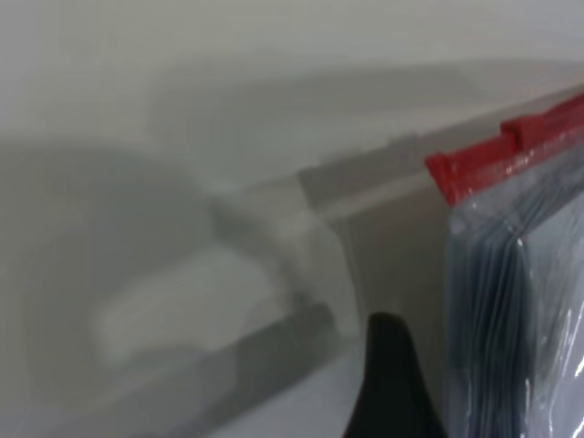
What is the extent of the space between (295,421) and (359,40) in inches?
4.08

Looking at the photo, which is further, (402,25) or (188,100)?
(402,25)

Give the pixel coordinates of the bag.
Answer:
(448, 182)

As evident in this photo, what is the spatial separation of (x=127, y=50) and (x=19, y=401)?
7.5 centimetres

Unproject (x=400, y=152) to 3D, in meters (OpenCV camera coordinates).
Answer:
(0.030, -0.022, 0.166)

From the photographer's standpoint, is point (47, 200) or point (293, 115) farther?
point (293, 115)

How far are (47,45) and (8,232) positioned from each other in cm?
3.8

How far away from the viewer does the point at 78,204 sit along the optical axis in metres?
0.115

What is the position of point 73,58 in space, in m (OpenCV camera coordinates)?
(-0.046, -0.034, 0.115)

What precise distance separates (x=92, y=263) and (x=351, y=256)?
0.220ft

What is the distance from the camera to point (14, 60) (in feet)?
0.360

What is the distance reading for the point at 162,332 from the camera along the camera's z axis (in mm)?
124

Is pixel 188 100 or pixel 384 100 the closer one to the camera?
pixel 188 100

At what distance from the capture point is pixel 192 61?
0.129 metres

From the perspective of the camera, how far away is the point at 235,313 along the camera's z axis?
0.133m

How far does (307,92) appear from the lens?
147mm

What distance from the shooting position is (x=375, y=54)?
16.0 cm

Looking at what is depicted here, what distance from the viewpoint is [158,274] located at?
124 millimetres
